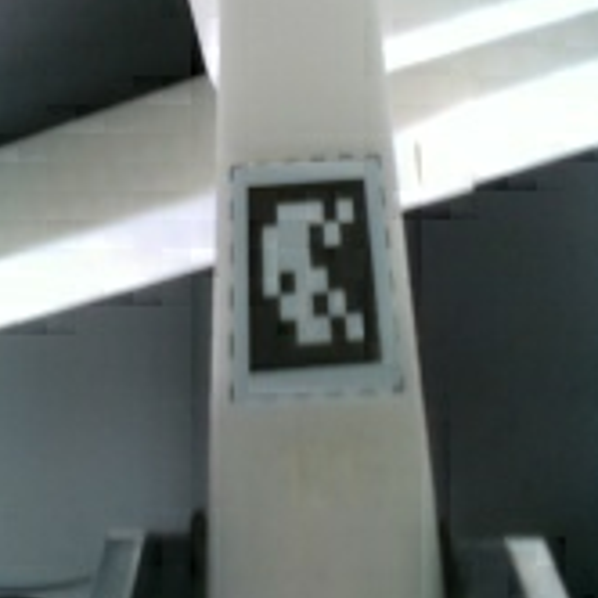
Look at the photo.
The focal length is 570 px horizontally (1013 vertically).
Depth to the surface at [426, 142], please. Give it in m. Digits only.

0.17

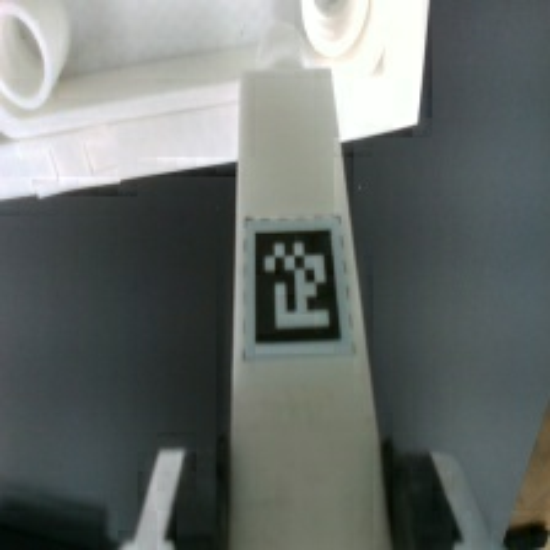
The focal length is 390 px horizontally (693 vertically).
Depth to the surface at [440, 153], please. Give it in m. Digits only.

0.26

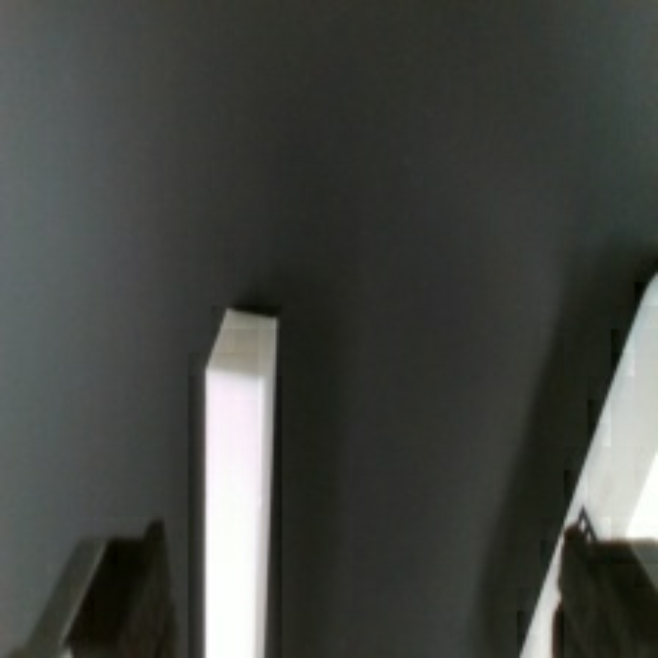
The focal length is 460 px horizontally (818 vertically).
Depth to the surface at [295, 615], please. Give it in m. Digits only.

0.22

